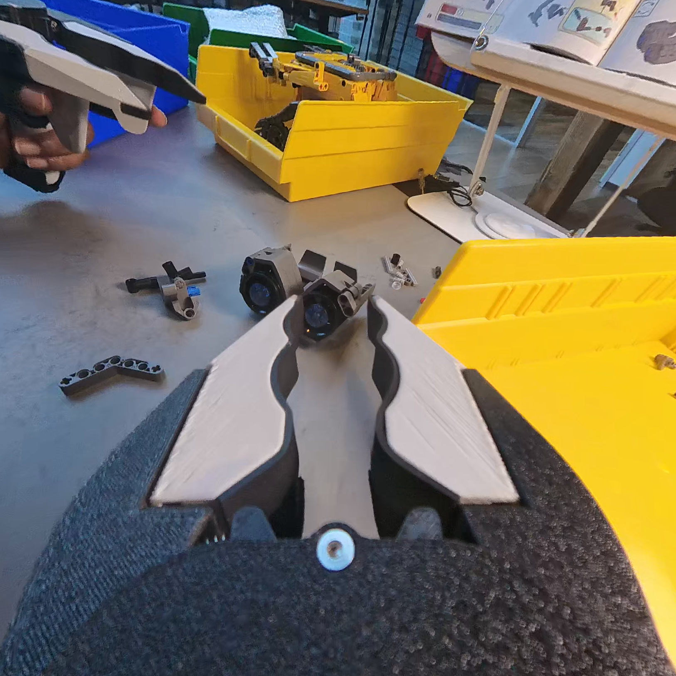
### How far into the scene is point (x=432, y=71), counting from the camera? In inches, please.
approx. 164.7 in

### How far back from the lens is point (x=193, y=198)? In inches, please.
approx. 13.7 in

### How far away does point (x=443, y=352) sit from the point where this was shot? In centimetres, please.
approx. 10.0 cm

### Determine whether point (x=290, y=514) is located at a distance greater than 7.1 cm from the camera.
yep

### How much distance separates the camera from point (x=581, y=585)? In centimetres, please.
approx. 5.2 cm

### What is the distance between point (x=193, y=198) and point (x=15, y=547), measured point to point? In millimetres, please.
approx. 313 mm

